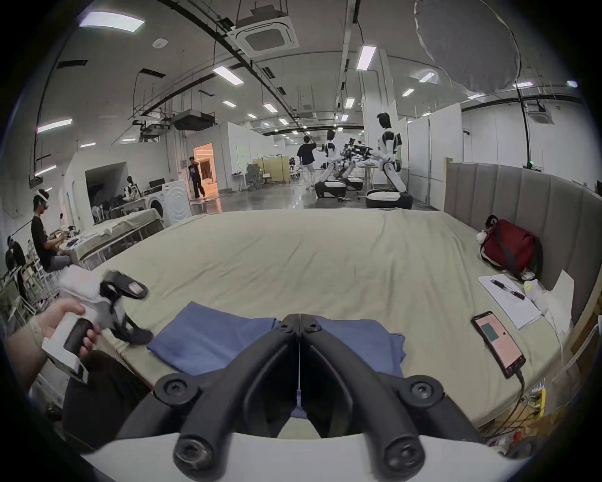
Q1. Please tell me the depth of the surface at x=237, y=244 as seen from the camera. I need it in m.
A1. 0.693 m.

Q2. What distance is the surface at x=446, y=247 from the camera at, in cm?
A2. 51.9 cm.

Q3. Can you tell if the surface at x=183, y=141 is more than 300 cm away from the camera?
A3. Yes.

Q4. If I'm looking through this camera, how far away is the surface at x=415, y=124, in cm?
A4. 270.4 cm.

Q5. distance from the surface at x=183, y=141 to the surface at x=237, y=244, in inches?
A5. 337.7 in.

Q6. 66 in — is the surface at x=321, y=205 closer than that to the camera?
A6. No.

